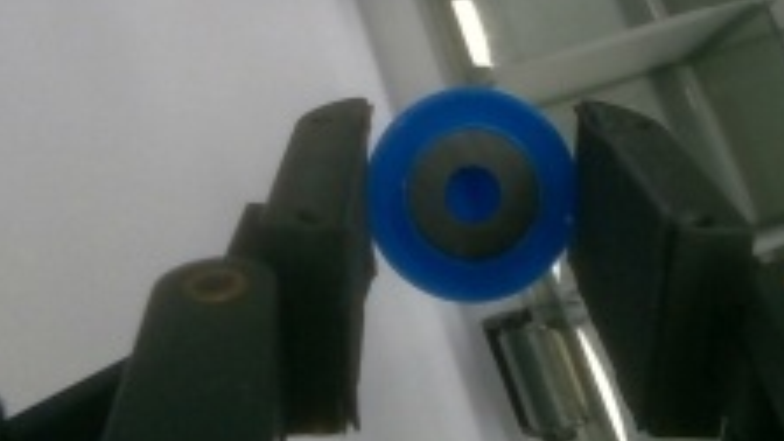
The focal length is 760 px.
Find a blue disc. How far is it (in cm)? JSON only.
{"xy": [470, 159], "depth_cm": 8.8}
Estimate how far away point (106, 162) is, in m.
0.18
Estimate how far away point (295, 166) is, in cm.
8.3
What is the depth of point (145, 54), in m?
0.19
